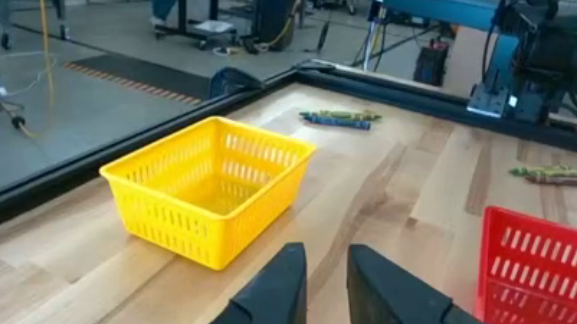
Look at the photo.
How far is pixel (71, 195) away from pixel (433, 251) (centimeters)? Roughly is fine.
32 cm

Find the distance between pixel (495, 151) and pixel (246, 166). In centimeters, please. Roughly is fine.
35 cm

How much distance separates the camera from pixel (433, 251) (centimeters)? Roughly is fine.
39 cm

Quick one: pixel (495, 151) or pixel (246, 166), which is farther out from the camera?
pixel (495, 151)

